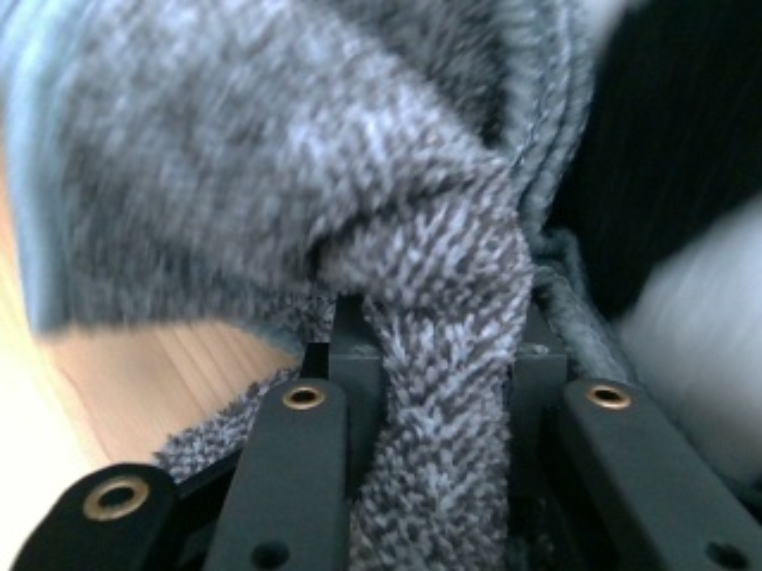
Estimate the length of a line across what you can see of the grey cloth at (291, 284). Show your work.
Real size ≈ 10.0 cm
Edges: (25, 284), (579, 284)
Size in the image = 579 - 25 = 554 px
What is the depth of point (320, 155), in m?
0.08
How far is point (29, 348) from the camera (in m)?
0.12
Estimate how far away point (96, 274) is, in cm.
8.7
